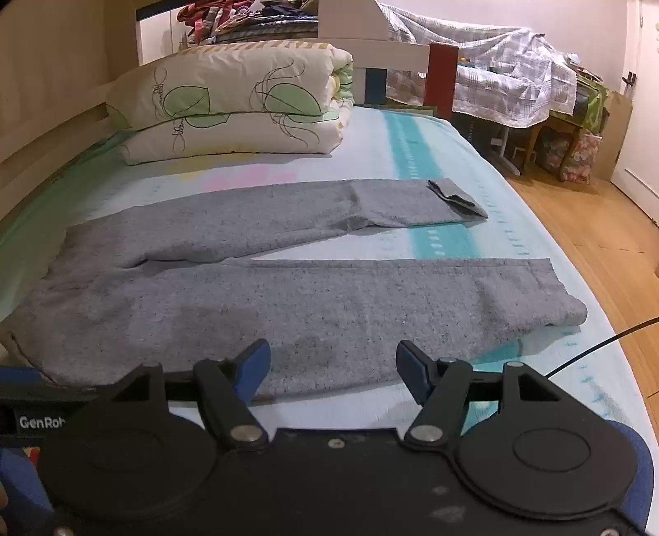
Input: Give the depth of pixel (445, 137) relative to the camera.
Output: approx. 89.4 centimeters
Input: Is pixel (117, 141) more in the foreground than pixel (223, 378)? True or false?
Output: false
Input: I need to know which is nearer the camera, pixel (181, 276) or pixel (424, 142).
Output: pixel (181, 276)
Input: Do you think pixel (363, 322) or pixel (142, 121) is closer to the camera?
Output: pixel (363, 322)
